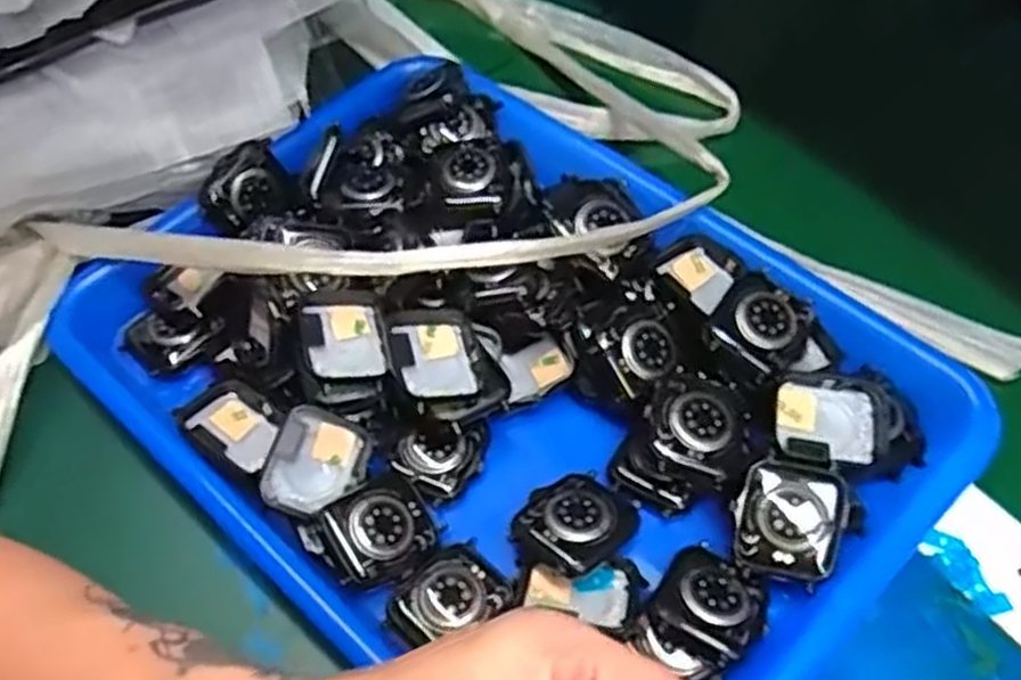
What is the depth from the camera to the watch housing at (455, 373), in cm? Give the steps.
Edge pixels: (394, 377), (507, 377)
Physical size across the view ≈ 4.6 cm
Size in the image = 507 - 394 = 113 px
Focal length ≈ 860 px
Depth = focal length × physical size / size in the image = 860 × 4.6 / 113 = 35.0 cm
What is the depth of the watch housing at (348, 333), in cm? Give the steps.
Edge pixels: (299, 338), (384, 338)
Physical size across the view ≈ 3.5 cm
Size in the image = 384 - 299 = 85 px
Depth = focal length × physical size / size in the image = 860 × 3.5 / 85 = 35.4 cm
